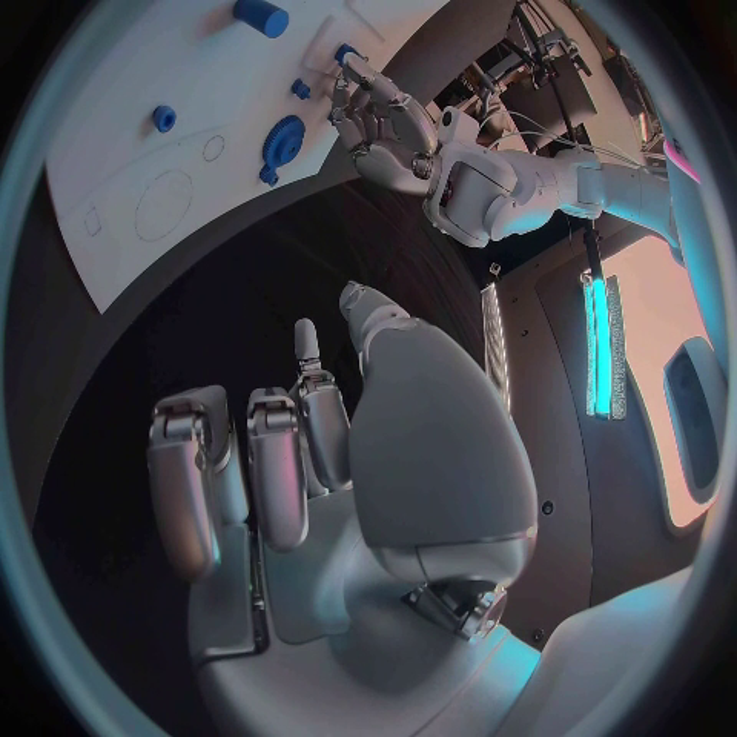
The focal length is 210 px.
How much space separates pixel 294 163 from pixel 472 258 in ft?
9.34

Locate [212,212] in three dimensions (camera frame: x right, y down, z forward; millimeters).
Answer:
(-180, -149, 181)

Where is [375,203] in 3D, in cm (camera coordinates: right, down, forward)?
(8.3, -87.9, 121.3)

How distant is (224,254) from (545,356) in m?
1.95

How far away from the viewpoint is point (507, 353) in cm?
163.0

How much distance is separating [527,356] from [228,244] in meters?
1.98

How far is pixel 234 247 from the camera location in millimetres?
282

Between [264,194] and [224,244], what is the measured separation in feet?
0.31

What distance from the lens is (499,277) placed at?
2.36 meters

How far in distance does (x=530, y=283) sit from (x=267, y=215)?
2.59m

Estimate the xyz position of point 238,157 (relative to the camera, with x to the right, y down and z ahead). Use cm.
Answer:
(-13.3, -18.1, 15.3)

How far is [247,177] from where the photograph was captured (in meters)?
0.19

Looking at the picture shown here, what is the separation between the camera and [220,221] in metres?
0.23

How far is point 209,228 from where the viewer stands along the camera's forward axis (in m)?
0.21

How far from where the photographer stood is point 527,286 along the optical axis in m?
1.82

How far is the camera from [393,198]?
1.45m

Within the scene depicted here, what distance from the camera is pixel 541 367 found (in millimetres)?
1261
